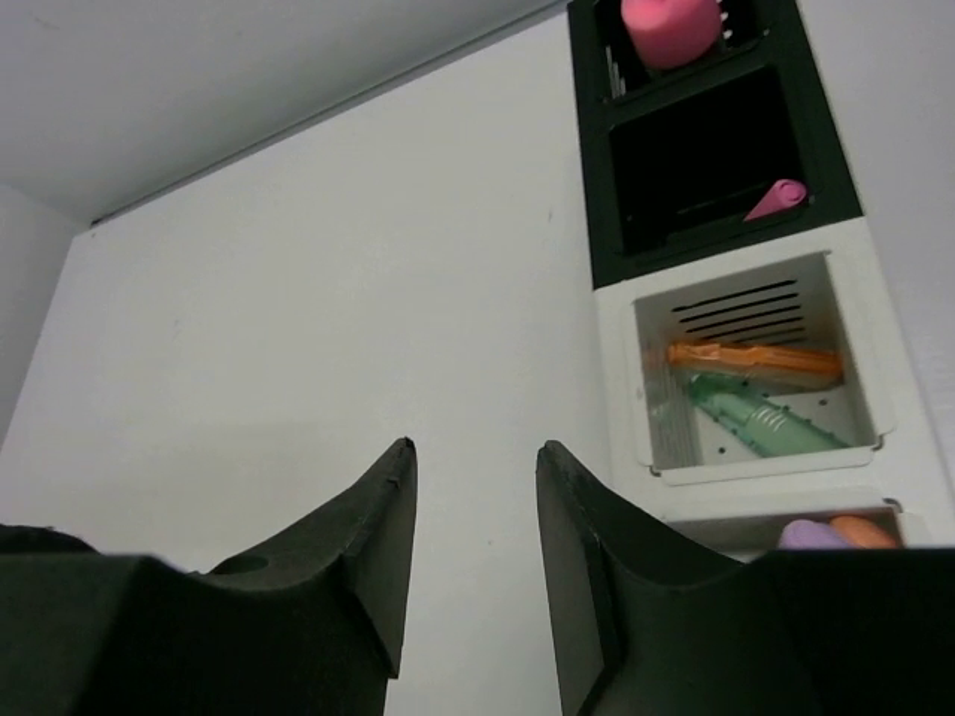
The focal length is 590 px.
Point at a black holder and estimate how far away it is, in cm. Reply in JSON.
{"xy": [684, 145], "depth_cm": 29.6}
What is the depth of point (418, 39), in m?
0.632
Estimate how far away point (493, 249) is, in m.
0.471
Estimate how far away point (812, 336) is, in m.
0.280
